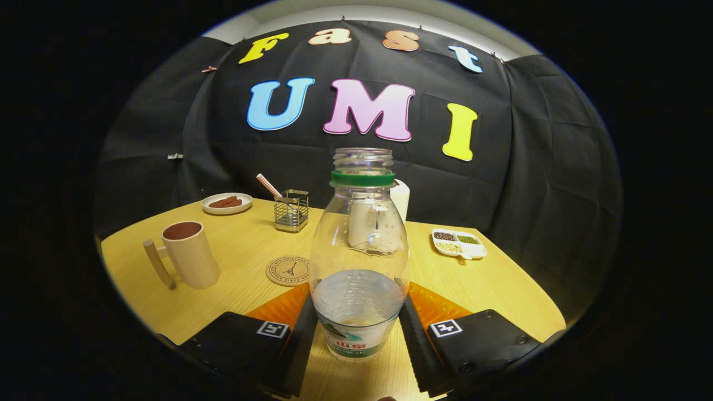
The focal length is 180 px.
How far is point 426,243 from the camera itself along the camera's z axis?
0.456 m

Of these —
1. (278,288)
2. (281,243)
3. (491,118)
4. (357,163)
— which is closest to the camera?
(357,163)

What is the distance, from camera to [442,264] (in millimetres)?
353

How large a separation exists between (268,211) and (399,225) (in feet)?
1.916

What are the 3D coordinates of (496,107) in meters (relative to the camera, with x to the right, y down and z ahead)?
(0.668, -0.569, 0.564)

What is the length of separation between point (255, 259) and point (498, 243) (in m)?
0.980

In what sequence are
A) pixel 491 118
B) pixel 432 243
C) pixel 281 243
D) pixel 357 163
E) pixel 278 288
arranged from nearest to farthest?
pixel 357 163 < pixel 278 288 < pixel 281 243 < pixel 432 243 < pixel 491 118

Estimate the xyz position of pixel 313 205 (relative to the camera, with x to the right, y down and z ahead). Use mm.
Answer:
(-191, -13, 727)

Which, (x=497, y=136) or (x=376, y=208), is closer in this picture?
(x=376, y=208)

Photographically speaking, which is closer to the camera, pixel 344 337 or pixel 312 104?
pixel 344 337

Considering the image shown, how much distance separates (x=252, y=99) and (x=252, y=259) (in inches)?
31.91

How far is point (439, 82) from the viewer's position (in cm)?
55.3

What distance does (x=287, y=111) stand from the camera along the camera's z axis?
0.610 m

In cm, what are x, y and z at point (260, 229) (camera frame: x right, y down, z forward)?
(-26.6, 6.4, 43.0)

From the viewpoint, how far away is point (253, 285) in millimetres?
221

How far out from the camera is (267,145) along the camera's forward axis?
0.657m

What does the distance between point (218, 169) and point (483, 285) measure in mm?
1142

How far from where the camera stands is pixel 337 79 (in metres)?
0.567

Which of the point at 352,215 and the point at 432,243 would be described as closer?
the point at 352,215

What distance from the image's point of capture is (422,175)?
67.5cm

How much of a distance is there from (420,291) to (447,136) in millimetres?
718

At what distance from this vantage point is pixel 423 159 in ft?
2.154

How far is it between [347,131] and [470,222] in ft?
2.277
